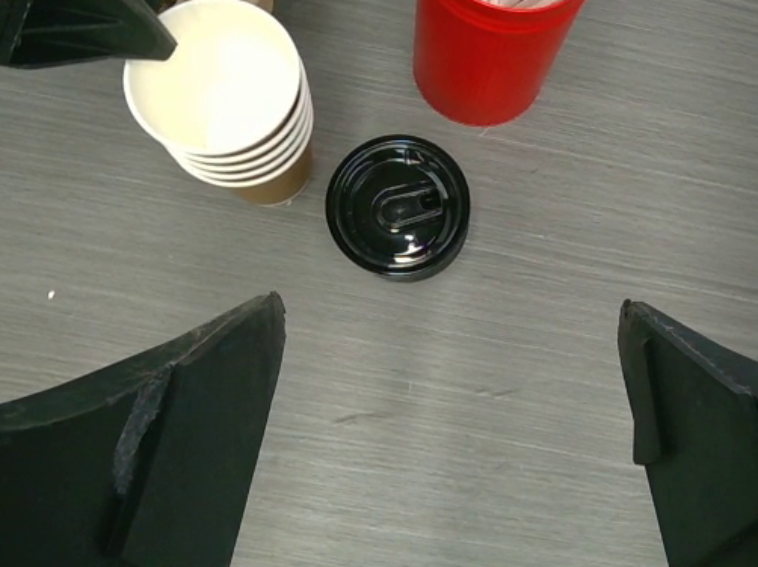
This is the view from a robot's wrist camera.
<question>The arm must reach the top cup, starting from the lid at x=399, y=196; which direction across the image is that, right or left?</question>
<answer>left</answer>
<question>Is the right half of the image free of the top cup?</question>
<answer>yes</answer>
<question>If you slide a card upward over the picture from the bottom, which of the top cup or the lid disappears sooner?</question>
<answer>the lid</answer>
